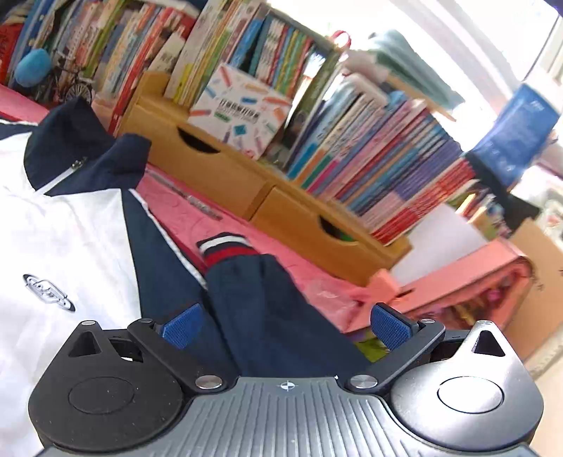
Ranking pixel 419,347 and pixel 470,312 by depth, the farther comes out as pixel 470,312.
In terms of distance to the camera, between pixel 363,250 and pixel 107,347 the larger belongs to pixel 363,250.
Given pixel 433,326 and pixel 398,305, the farther one from the lens is pixel 398,305.
The picture puts pixel 154,214 at a depth of 27.7 cm.
As the crow flies, pixel 398,305 to pixel 470,312 is 9.1 cm.
The segment joining pixel 154,214 and pixel 419,347 has a length of 29.0 cm.
